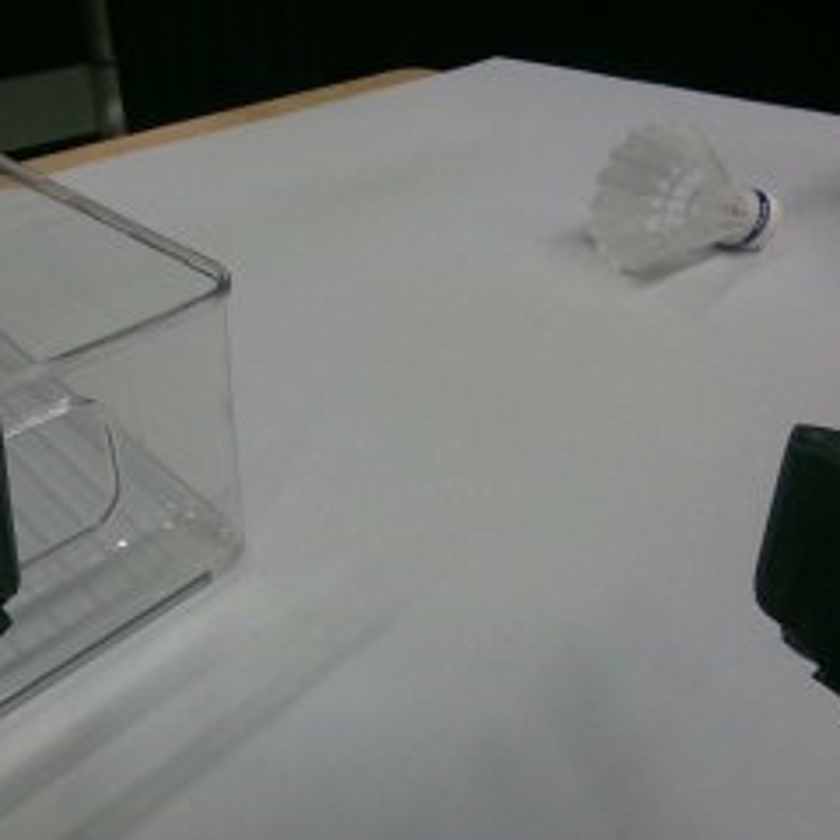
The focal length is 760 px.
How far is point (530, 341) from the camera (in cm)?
28.6
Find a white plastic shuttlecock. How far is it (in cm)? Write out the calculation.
Location: (673, 208)
Edges: (666, 126), (692, 253)
Size in the image = √((692 - 666)² + (253 - 126)²) = 130 px
True size ≈ 5.5 cm
Depth = focal length · true size / size in the image = 760 · 5.5 / 130 = 32.2 cm
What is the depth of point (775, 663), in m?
0.173
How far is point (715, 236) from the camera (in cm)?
33.6
